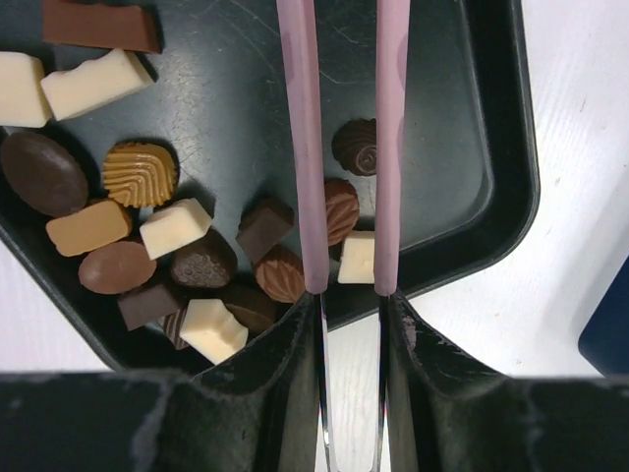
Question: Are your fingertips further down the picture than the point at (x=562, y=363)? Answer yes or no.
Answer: No.

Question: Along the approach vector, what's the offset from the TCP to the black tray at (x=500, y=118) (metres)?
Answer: 0.103 m more.

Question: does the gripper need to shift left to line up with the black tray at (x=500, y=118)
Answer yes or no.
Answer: no

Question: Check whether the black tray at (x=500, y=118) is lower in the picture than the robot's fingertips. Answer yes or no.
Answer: No.

